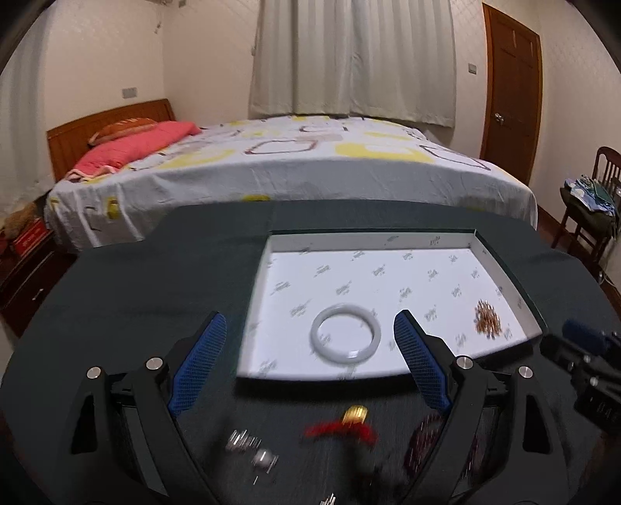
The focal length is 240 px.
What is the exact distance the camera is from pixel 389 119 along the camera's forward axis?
1.61 metres

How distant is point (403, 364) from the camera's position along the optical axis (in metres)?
0.20

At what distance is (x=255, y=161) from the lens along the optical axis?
1.831 ft

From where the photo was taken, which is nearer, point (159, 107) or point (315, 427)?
point (315, 427)

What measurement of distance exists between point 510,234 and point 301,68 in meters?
1.76

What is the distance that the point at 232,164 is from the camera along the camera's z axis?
56.2 cm

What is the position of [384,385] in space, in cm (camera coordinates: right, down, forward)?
(6.2, 11.4, 17.3)

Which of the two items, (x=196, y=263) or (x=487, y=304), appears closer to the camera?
(x=487, y=304)

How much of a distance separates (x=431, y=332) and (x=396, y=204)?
353 millimetres

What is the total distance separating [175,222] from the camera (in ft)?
1.56

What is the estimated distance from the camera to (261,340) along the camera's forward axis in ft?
0.74

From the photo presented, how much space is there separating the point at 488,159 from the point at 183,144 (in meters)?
2.48

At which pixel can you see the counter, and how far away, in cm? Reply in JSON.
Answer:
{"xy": [136, 280], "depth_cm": 29.6}

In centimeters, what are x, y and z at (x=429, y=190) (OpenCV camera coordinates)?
(29.1, -14.7, 52.3)

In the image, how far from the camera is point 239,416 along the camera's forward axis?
0.526ft

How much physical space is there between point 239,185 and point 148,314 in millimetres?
405

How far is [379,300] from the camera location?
26.4 cm

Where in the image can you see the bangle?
(345,339)

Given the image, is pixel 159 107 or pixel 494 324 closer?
pixel 494 324

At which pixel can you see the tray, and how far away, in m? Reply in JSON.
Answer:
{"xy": [369, 242], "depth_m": 0.337}
